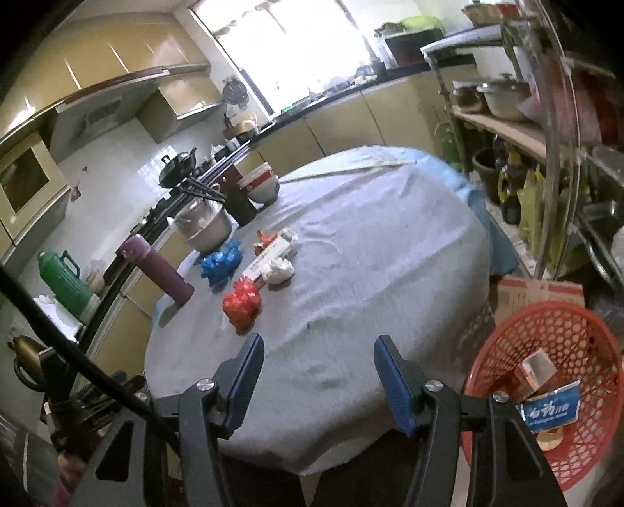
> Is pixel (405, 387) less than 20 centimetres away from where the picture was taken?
yes
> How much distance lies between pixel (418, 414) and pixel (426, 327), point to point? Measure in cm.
The distance is about 17.7 centimetres.
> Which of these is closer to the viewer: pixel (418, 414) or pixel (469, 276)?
Pixel (418, 414), by the look of it.
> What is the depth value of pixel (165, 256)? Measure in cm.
Pixel (165, 256) sits about 80.7 centimetres away.
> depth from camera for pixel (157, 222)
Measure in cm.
82.6 centimetres from the camera.
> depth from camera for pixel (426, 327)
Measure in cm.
The camera is 22.3 centimetres from pixel (426, 327).
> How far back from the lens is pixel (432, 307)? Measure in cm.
I'd say 23.2 centimetres.
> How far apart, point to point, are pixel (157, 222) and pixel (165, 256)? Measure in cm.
approx 16.0 centimetres
